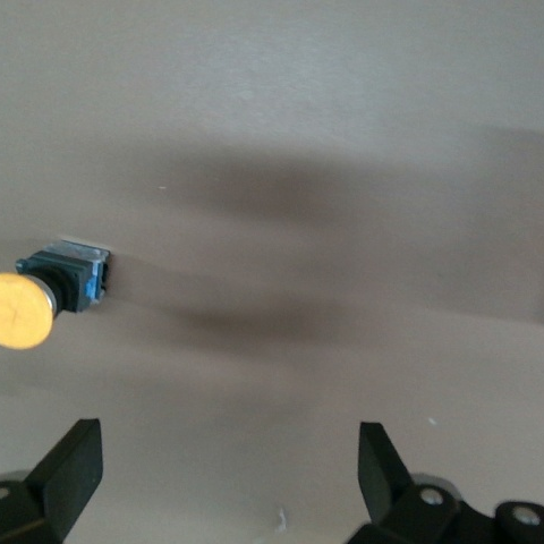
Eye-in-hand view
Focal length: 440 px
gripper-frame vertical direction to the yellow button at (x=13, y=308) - up
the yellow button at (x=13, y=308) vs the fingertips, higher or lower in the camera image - higher
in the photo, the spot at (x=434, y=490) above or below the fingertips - below
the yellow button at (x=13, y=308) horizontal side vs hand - left
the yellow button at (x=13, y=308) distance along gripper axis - 2.0 in
